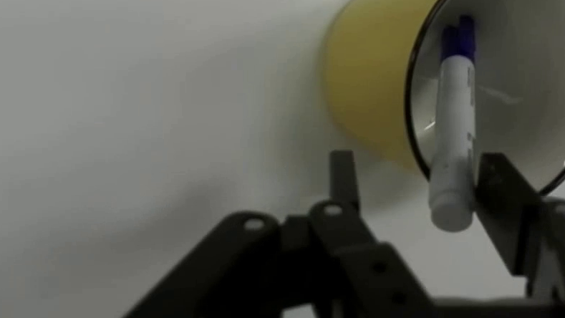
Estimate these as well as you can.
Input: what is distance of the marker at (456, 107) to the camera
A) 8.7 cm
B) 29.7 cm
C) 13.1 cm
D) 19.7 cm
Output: D
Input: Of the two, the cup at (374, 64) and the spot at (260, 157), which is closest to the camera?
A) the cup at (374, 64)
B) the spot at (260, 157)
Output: A
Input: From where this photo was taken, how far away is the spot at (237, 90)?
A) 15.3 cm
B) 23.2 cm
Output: B
